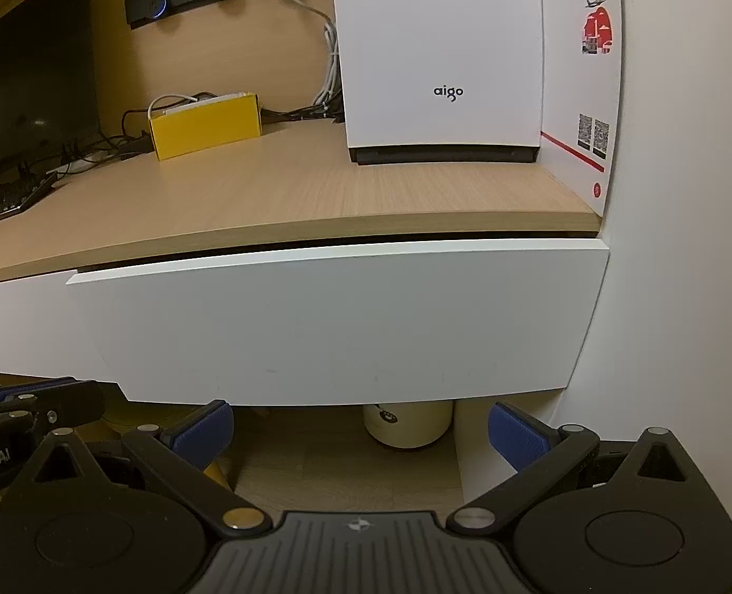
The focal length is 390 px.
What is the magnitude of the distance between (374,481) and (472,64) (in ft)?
2.969

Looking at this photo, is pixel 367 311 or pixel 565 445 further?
pixel 367 311

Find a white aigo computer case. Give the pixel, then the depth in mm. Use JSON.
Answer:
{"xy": [439, 51], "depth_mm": 326}

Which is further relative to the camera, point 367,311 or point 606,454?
point 367,311

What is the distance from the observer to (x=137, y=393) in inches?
15.77

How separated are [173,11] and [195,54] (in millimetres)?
126

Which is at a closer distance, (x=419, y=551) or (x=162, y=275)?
(x=419, y=551)

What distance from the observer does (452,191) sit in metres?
0.313

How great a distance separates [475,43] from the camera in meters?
0.318

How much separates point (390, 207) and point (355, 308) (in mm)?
88

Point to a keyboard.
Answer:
(2,203)

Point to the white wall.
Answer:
(696,219)

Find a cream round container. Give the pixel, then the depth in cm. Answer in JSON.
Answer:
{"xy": [407, 424], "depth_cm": 91.7}

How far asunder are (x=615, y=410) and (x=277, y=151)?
489mm

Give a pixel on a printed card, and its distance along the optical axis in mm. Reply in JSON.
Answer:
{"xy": [586, 87], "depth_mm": 248}

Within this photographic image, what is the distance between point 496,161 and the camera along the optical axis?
389mm

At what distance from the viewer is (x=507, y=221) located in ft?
0.919

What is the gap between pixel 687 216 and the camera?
0.162 metres

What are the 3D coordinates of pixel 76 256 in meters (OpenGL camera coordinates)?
(-0.277, 0.042, -0.299)

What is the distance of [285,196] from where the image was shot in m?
0.331

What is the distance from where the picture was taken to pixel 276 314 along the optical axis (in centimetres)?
33.1

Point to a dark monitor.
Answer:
(13,87)

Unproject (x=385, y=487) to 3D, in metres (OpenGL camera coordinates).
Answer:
(0.051, -0.471, -0.889)
